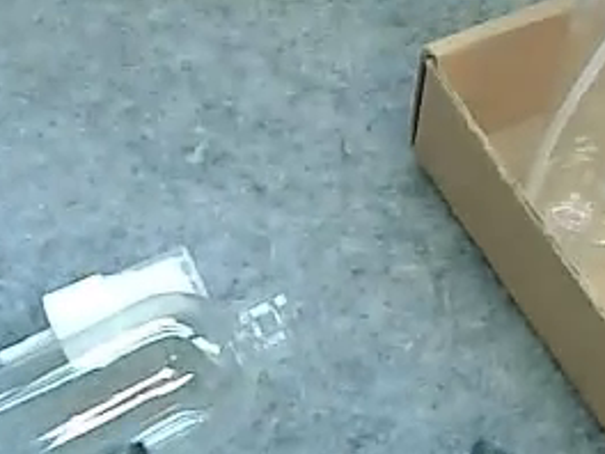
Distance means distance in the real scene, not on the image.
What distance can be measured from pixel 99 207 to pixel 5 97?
6.0cm

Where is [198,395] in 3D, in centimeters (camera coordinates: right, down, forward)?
(-2.8, 4.5, 27.4)

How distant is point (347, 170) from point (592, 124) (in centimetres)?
7.4

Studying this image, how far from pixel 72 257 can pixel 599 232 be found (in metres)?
0.152

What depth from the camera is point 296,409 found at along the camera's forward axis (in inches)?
10.69

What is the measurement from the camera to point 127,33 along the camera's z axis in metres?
0.356

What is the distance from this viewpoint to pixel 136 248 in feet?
0.994

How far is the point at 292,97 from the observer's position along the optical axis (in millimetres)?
338

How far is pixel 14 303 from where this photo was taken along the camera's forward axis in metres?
0.291

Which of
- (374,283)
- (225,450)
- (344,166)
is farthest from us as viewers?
(344,166)

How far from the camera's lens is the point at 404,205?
0.311 metres

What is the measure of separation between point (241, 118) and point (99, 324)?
0.097 meters

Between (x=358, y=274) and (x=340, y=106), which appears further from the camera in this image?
(x=340, y=106)

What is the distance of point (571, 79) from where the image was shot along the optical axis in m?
0.278

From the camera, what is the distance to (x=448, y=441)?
0.266 meters

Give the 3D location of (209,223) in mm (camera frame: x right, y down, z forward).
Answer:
(-28, -1, 308)

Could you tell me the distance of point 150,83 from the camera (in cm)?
34.2

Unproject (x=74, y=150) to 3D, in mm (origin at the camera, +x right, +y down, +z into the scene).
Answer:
(-73, -25, 326)

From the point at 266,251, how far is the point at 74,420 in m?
0.075

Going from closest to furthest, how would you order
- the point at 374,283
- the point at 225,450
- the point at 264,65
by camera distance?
the point at 225,450 → the point at 374,283 → the point at 264,65

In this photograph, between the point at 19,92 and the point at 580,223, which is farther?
the point at 19,92

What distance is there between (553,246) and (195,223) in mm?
107

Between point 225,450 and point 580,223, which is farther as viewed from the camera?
point 580,223
